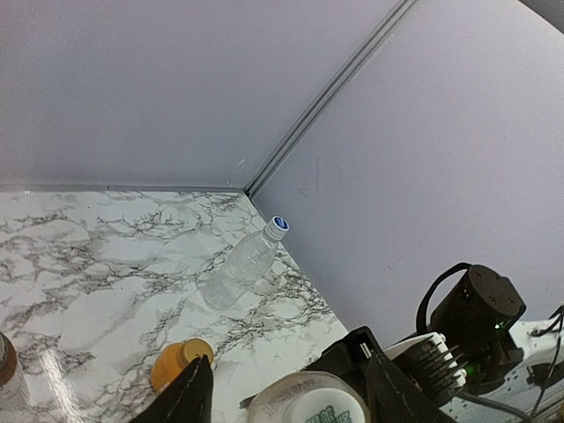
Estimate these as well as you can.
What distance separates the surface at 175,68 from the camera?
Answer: 0.463 m
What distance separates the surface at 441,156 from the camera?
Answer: 0.628 m
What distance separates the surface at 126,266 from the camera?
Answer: 0.454 m
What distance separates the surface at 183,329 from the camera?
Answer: 0.445 m
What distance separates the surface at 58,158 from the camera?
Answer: 0.430 m
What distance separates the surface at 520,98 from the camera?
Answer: 0.501 m
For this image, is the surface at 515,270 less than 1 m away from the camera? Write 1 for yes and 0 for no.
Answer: 1
